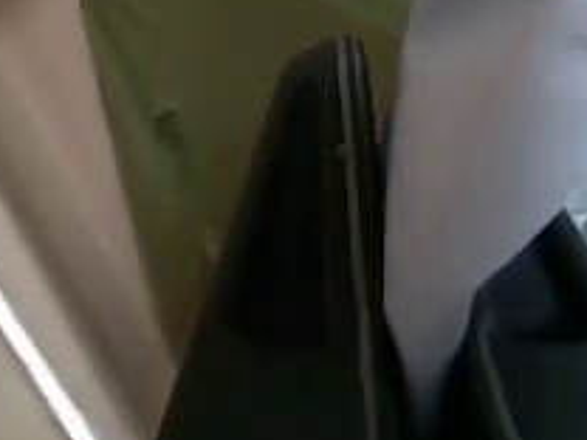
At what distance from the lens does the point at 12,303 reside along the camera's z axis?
0.783 metres

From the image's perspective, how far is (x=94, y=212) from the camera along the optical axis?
2.731 ft

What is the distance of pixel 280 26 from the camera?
0.615m

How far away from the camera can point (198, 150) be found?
0.735m

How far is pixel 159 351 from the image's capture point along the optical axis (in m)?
0.967

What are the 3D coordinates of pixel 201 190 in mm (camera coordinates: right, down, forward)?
(-76, -26, 769)

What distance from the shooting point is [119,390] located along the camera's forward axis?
93.2 cm

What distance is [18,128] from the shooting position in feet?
2.459

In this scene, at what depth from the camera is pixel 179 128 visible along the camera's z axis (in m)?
0.723

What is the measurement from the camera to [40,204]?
0.782m
